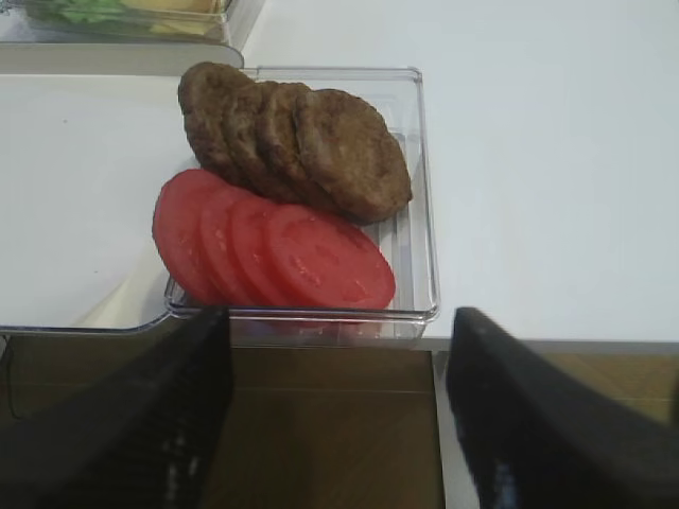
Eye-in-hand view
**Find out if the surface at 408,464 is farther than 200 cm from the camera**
no

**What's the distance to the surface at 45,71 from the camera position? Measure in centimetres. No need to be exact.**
Depth: 44 cm.

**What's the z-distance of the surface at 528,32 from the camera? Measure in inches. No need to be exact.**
About 18 in from the camera.

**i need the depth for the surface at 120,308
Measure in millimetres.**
Estimated at 307 mm.

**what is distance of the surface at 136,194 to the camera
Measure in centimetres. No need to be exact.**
36 cm, roughly.

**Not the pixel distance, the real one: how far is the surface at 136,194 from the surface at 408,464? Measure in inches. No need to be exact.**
Best guess: 33 in.

